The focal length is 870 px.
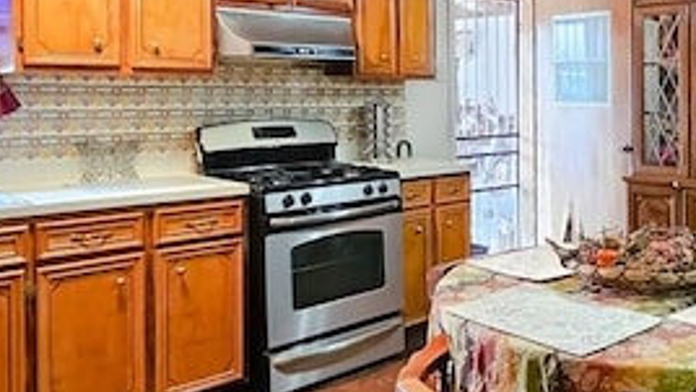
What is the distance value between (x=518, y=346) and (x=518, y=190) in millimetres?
4468

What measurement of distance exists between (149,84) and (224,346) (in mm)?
1270

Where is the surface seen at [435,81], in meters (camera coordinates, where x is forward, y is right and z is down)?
(5.47, 0.56, -0.71)

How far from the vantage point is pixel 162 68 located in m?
3.91

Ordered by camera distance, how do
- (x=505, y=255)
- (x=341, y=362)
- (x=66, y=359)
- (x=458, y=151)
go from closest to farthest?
(x=505, y=255)
(x=66, y=359)
(x=341, y=362)
(x=458, y=151)

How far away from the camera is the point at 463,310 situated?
208 cm

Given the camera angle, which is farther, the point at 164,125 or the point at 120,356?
the point at 164,125

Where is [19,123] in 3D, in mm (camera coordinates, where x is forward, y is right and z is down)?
(3873, -1313, -288)

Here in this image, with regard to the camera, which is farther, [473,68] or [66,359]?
[473,68]

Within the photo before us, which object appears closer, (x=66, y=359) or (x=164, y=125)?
(x=66, y=359)

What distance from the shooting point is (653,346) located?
173 centimetres

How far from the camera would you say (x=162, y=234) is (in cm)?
366

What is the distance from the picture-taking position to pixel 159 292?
365 cm

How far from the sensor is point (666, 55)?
4958mm

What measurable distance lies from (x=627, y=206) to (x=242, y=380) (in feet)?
8.80

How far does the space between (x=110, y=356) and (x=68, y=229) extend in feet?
1.72

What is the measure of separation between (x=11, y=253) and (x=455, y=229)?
7.80ft

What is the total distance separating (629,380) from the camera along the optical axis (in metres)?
1.62

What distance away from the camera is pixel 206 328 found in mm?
3804

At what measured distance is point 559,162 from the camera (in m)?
5.81

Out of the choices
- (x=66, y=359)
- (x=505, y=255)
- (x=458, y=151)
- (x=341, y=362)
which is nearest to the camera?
(x=505, y=255)

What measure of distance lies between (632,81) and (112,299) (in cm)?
327

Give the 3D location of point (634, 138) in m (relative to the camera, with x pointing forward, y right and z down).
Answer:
(5.14, 1.76, -0.36)
